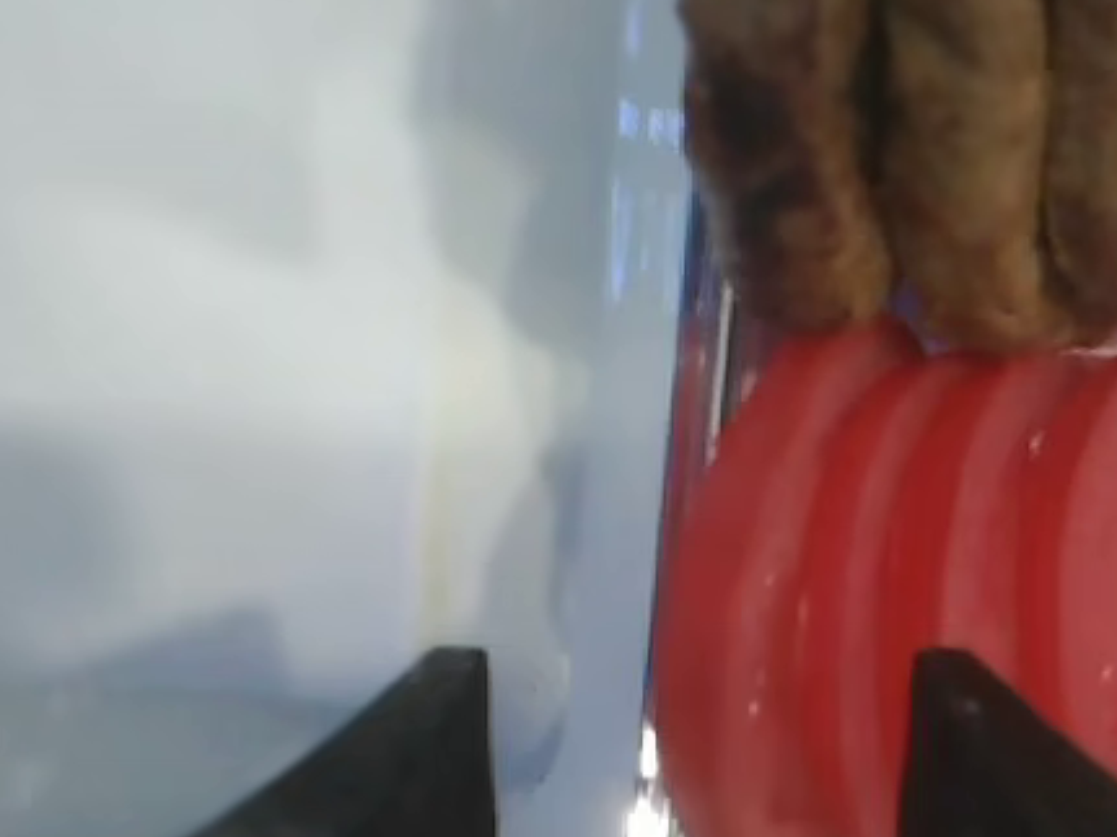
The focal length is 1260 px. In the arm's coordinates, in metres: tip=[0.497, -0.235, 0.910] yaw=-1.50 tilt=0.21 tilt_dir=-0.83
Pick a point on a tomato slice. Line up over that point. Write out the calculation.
Tomato slice: pixel (726, 711)
Spot straight below the gripper: (665, 646)
Offset right in the image ≈ 0.006 m
Offset up in the image ≈ -0.007 m
Image right, in the arm's axes = (cos(yaw), sin(yaw)) = (cos(-1.50), sin(-1.50)) = (0.071, -0.997)
Image up, in the arm's axes = (-sin(yaw), cos(yaw)) = (0.997, 0.071)
Move = offset right × image right + offset up × image up = 0.006 × (0.071, -0.997) + (-0.007) × (0.997, 0.071) = (-0.007, -0.006) m
Target = tip + move = (0.497, -0.235) + (-0.007, -0.006) = (0.490, -0.241) m
Length of the move = √((-0.007)² + (-0.006)²) = 0.009 m
Lined up before the move (within 0.02 m)? 0.009 < 0.02, so yes
